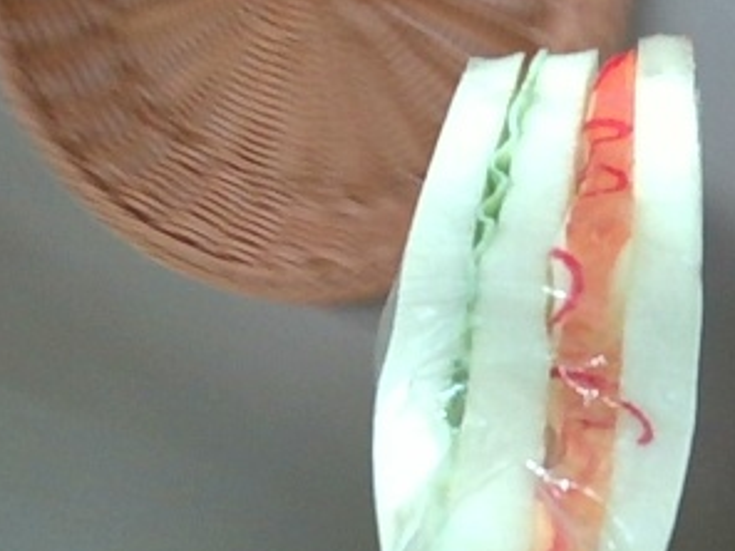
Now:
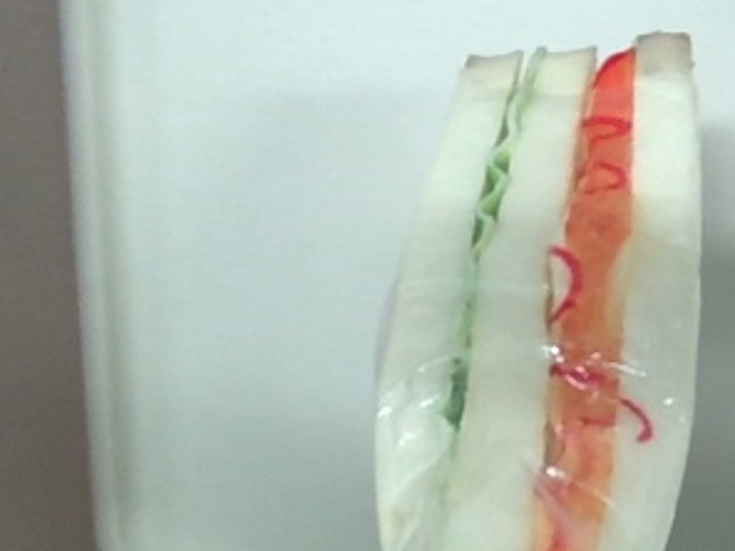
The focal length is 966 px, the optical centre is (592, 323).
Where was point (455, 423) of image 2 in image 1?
moved
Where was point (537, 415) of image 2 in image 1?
moved
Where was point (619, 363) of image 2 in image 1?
moved
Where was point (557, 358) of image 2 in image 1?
moved
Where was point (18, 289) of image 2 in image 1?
out of view
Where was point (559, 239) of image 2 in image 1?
moved
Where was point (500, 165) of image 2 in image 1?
moved
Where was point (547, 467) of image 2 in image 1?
moved
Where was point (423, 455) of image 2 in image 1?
moved
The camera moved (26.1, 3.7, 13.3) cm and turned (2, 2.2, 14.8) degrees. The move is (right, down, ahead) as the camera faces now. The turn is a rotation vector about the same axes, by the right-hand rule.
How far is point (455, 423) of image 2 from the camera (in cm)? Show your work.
Same point in image 1: it moved, so can't triangulate
Depth by eye ≈ 13.9 cm
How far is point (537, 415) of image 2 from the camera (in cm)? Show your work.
Same point in image 1: it moved, so can't triangulate
Depth by eye ≈ 13.8 cm
